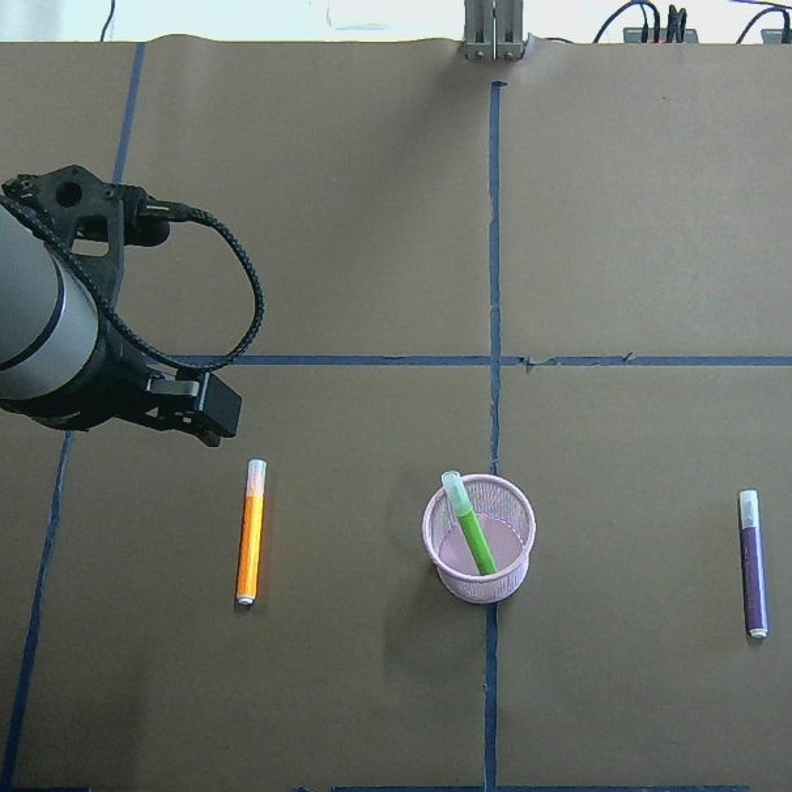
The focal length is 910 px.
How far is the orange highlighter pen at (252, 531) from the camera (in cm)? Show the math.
Physical size ~ 13.7 cm
Endpoints: (245, 604), (259, 458)
Apparent size = sqrt((259 - 245)**2 + (604 - 458)**2) = 147 px
Distance = focal length * physical size / apparent size = 910 * 13.7 / 147 = 84.8 cm
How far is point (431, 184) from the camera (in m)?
0.97
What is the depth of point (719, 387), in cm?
89.3
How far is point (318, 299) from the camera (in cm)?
92.5
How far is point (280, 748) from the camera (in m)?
0.77
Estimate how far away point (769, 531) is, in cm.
83.9
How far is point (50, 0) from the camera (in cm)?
120.1
